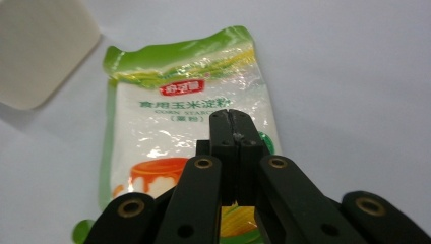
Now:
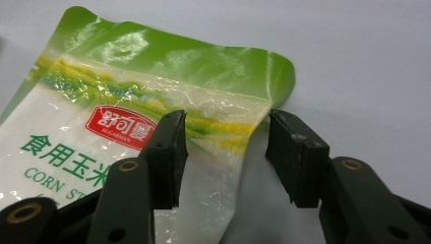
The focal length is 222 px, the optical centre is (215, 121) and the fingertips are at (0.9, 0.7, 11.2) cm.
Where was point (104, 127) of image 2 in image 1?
[172, 92]
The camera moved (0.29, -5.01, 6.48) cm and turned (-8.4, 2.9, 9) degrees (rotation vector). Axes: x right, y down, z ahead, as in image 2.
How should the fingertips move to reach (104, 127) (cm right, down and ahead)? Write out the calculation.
Same point in image 1: (172, 92)
Lens distortion: small
Without the rotation = (172, 92) rotated by (8.4, -2.9, -9) degrees = (152, 66)
Disparity in y = 66 − 127 = -61 px
Pixels from centre = 66 − 121 = -55 px
Depth = (focal length × move down − pixels from centre × move ahead) / disparity = (222 × (-5.01) − (-55) × 6.48) / (-61) = (-1112.22 − (-356.4)) / (-61) = -755.82 / (-61) = 12.4 cm
Right of the camera = (x − centre x) × depth / focal length = (104 − 215) × 12.4 / 222 = -6.2 cm
Down from the camera = (y − centre y) × depth / focal length = (127 − 121) × 12.4 / 222 = 0.3 cm
From the fingertips = (right, down, depth) − fingertips = (-6.2, 0.3, 12.4) − (0.9, 0.7, 11.2) = (-7.1, -0.4, 1.2) cm
If I closed now, would that point be between the fingertips? no
